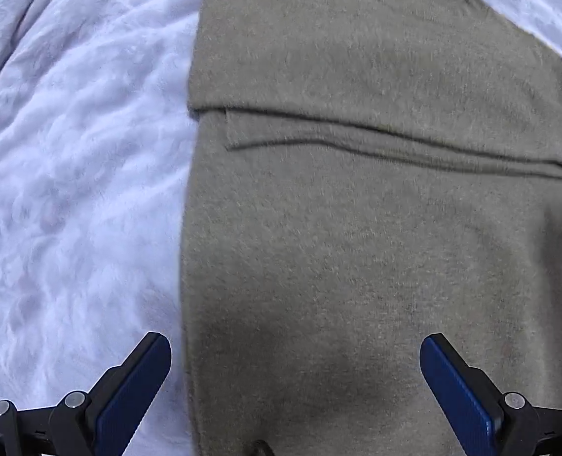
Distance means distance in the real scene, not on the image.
The straight-line distance between the spot at [314, 282] and the spot at [61, 285] is 9 inches.
The z-distance from the camera to the spot at [331, 73] is 9 inches.
The real-world distance between the spot at [530, 197] and the spot at [504, 339] is approximately 5 inches.
The straight-line distance between the spot at [178, 334] and the spot at [271, 41] is 10 inches.
From where the picture was taken, the spot at [61, 285] is about 9 inches away.
The depth of the spot at [314, 282] is 8 inches.
The image puts the spot at [178, 334] at a depth of 8 inches.
The spot at [271, 41] has a depth from the camera of 10 inches.
